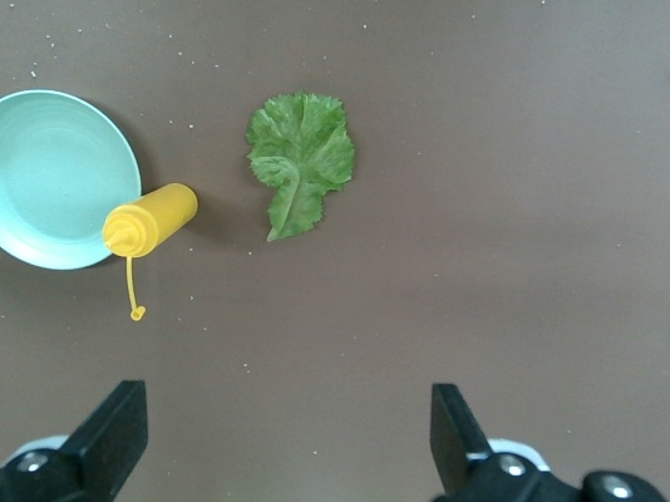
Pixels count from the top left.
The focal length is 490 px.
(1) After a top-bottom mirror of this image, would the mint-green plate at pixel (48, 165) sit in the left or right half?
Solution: left
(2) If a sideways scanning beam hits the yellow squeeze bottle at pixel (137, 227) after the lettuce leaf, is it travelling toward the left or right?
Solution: left
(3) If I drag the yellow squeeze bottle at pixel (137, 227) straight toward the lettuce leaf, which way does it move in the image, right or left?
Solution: right
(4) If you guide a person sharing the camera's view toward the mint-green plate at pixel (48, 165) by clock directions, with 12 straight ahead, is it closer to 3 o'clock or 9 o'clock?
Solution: 9 o'clock
